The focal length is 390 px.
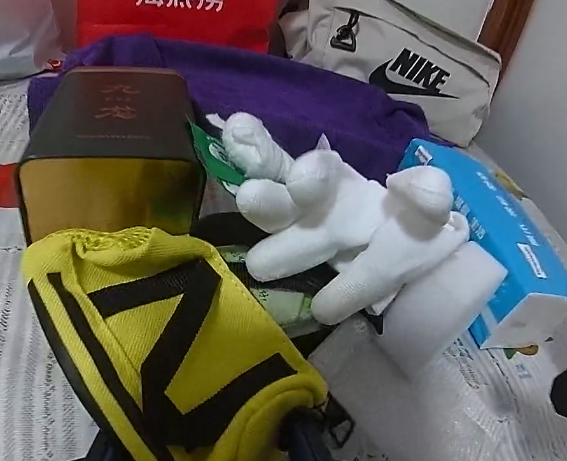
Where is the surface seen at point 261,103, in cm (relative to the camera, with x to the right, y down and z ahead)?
(-1.8, -13.0, 38.4)

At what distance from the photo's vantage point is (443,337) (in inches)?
6.41

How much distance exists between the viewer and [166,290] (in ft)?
0.40

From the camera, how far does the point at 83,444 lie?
4.21 inches

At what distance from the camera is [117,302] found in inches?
4.36

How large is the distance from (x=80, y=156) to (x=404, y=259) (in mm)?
129

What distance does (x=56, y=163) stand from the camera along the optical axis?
0.13 metres

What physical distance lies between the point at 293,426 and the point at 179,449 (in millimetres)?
33

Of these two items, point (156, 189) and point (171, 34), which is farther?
point (171, 34)

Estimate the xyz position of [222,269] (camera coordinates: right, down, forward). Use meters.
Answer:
(-0.021, 0.013, 0.132)

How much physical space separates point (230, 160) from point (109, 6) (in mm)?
344

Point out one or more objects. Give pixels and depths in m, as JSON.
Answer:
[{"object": "yellow pouch", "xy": [170, 344], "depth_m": 0.106}, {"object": "dark tin box", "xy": [114, 158], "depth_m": 0.141}]

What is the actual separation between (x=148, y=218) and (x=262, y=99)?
0.881 ft

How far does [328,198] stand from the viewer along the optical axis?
0.15 metres

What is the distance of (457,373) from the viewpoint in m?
0.19

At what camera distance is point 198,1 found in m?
0.39

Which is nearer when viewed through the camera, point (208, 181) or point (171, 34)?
point (208, 181)
